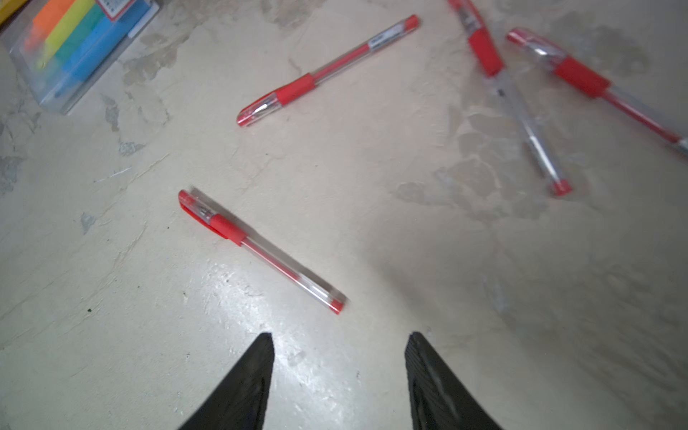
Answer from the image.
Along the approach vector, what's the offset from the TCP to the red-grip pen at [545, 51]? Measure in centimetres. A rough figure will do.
12 centimetres in the pointing direction.
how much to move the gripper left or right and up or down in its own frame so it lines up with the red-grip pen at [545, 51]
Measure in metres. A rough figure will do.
Go 0.13 metres to the right and 0.11 metres up.
